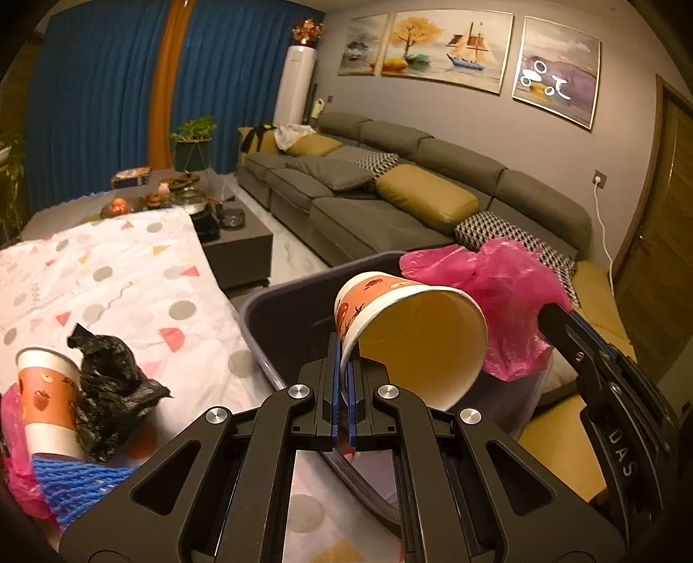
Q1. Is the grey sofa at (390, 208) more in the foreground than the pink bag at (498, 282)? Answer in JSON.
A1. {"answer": false}

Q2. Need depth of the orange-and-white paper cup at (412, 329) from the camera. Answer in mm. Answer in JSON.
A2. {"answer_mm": 152}

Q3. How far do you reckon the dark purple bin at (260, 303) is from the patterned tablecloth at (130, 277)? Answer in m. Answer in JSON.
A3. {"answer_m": 0.203}

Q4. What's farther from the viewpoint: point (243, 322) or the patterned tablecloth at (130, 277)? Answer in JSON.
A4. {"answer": "patterned tablecloth at (130, 277)"}

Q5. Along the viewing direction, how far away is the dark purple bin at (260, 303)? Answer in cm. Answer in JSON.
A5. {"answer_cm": 22.3}

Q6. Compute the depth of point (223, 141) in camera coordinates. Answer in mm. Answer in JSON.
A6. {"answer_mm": 2581}

